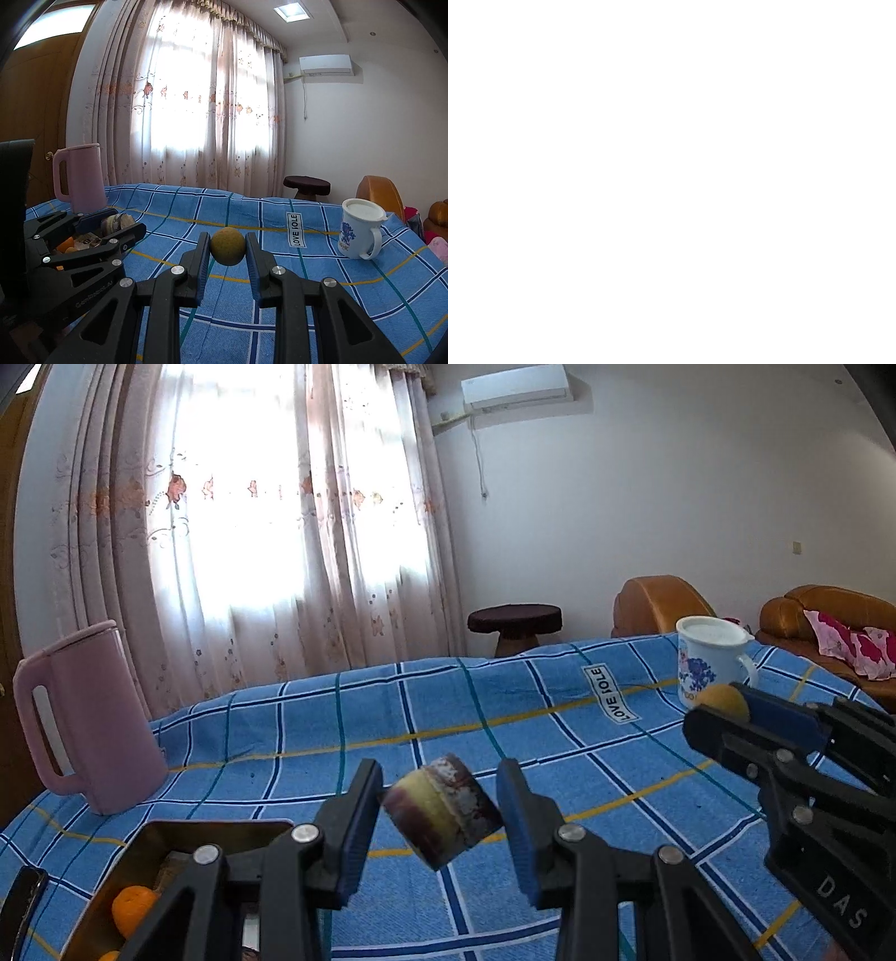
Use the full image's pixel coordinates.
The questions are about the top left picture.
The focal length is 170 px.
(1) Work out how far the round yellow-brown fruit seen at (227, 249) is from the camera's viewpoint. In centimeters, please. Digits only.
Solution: 10.6
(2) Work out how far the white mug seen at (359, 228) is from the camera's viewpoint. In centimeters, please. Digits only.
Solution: 22.7
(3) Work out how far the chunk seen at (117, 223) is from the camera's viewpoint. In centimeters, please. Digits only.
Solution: 14.2
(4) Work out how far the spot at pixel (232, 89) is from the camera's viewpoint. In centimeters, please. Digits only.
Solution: 147.8
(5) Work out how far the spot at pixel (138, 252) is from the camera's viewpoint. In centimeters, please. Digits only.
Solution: 27.3
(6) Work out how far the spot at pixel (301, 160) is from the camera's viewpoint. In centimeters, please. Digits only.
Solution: 231.4
